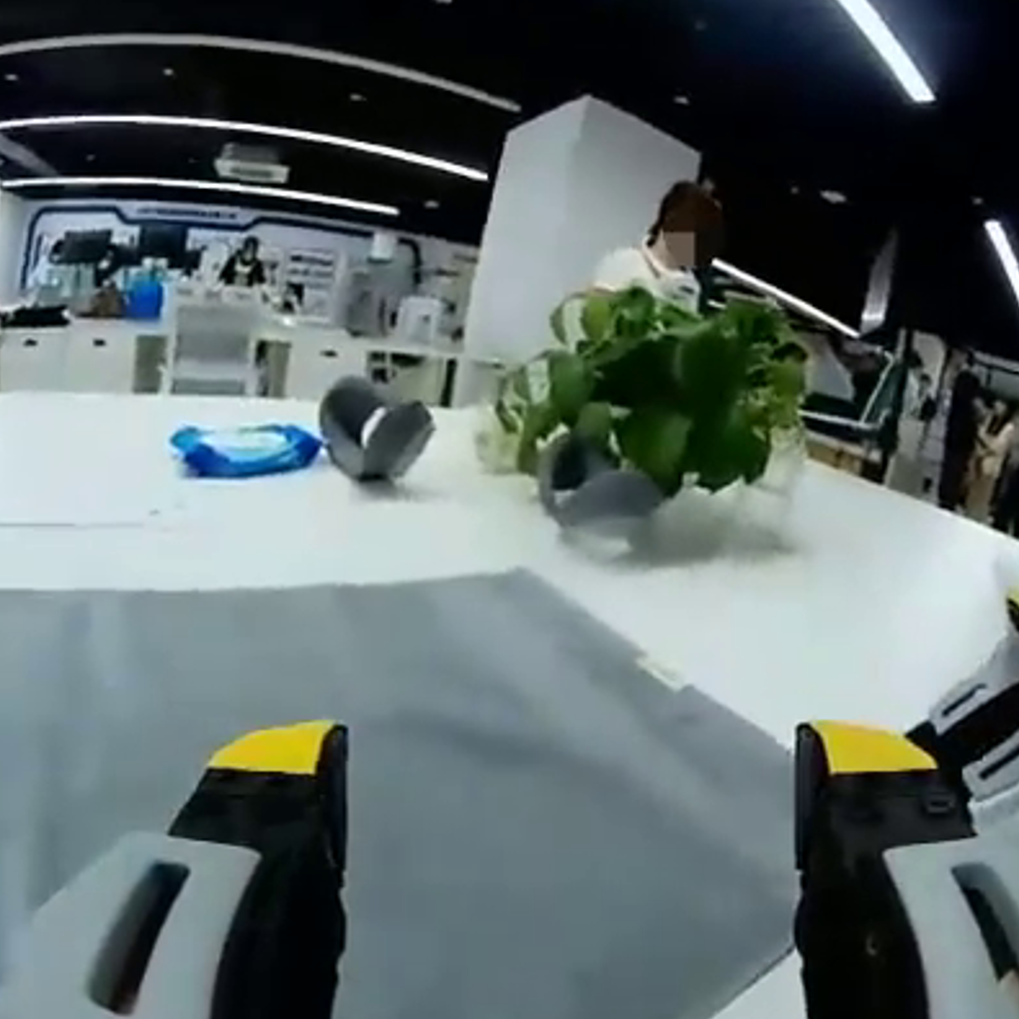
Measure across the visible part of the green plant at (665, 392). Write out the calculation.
Actual size ≈ 38.8 cm
Edge pixels: (506, 377), (799, 406)
Apparent size = √((799 - 506)² + (406 - 377)²) = 294 px
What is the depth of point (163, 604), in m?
0.261
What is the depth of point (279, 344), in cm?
229.6
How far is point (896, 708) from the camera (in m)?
0.335
